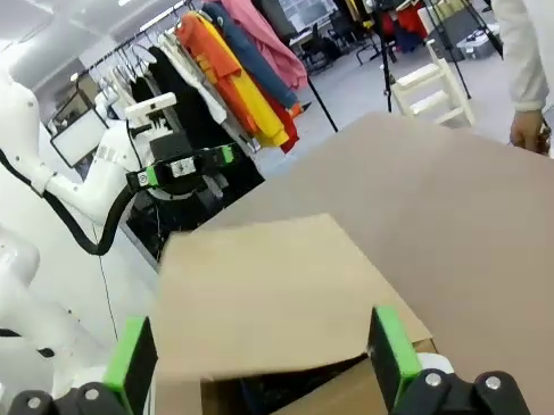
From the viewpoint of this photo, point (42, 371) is 1.84 m away.
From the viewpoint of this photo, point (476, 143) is 0.56 m away.
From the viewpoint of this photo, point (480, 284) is 0.36 m away.
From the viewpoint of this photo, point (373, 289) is 0.32 m away.
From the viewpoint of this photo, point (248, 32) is 1.83 m away.
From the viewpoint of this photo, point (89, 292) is 1.80 m away.
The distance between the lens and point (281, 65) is 1.92 m.
